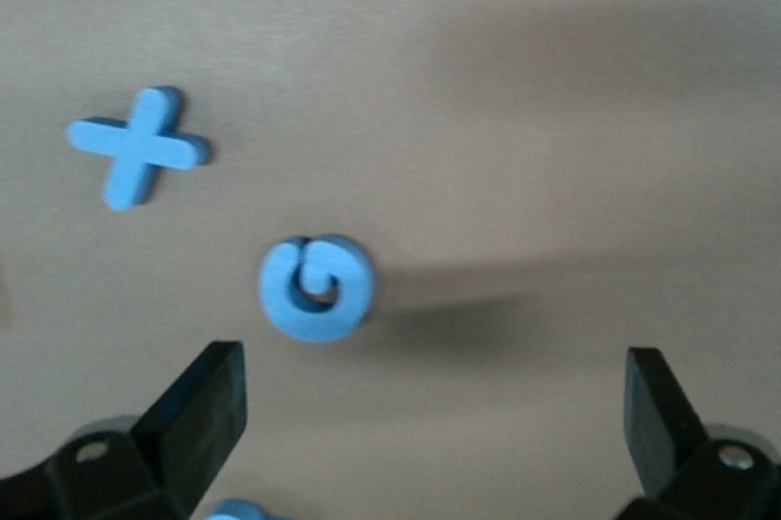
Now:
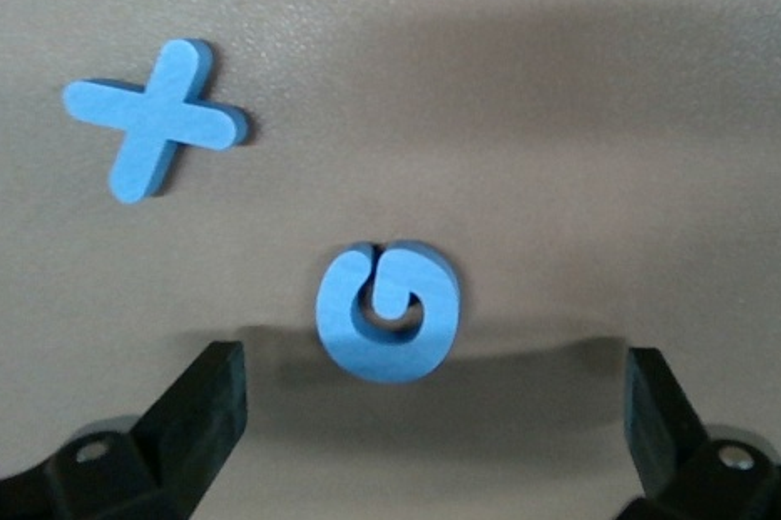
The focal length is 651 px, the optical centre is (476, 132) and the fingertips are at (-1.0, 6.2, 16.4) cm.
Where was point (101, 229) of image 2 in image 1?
[99, 230]
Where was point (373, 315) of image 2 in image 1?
[304, 291]
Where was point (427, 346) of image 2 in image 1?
[345, 313]
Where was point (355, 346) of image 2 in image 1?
[291, 315]
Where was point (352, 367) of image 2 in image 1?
[290, 331]
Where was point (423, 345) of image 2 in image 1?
[343, 312]
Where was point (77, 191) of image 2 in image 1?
[80, 201]
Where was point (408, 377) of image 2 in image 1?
[332, 337]
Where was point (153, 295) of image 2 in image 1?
[142, 279]
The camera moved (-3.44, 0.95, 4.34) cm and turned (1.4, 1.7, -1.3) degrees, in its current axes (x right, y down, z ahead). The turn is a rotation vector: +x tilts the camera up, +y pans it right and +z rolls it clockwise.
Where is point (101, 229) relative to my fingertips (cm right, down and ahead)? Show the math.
In image 1: (99, 230)
Lens distortion: small
Corrected for the turn = (99, 230) rotated by (-1.4, -1.7, 1.3) degrees = (69, 239)
Disparity in x = 69 - 101 = -32 px
Pixels from centre = 69 - 476 = -407 px
Depth = (focal length * move right - pixels from centre * move ahead) / disparity = (651 * (-3.44) - (-407) * 4.34) / (-32) = (-2239.44 - (-1766.38)) / (-32) = -473.06 / (-32) = 14.8 cm
Right of the camera = (x - centre x) * depth / focal length = (101 - 476) * 14.8 / 651 = -8.5 cm
Down from the camera = (y - centre y) * depth / focal length = (229 - 132) * 14.8 / 651 = 2.2 cm
From the fingertips = (right, down, depth) - fingertips = (-8.5, 2.2, 14.8) - (-1.0, 6.2, 16.4) = (-7.5, -4.0, -1.6) cm
Between the fingers? no
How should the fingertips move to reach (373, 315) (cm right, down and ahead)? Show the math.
In image 1: (304, 291)
Lens distortion: small
Corrected for the turn = (304, 291) rotated by (-1.4, -1.7, 1.3) degrees = (278, 305)
Disparity in x = 278 - 373 = -95 px
Pixels from centre = 278 - 476 = -198 px
Depth = (focal length * move right - pixels from centre * move ahead) / disparity = (651 * (-3.44) - (-198) * 4.34) / (-95) = (-2239.44 - (-859.32)) / (-95) = -1380.12 / (-95) = 14.5 cm
Right of the camera = (x - centre x) * depth / focal length = (373 - 476) * 14.5 / 651 = -2.3 cm
Down from the camera = (y - centre y) * depth / focal length = (315 - 132) * 14.5 / 651 = 4.1 cm
From the fingertips = (right, down, depth) - fingertips = (-2.3, 4.1, 14.5) - (-1.0, 6.2, 16.4) = (-1.3, -2.1, -1.9) cm
Between the fingers? no
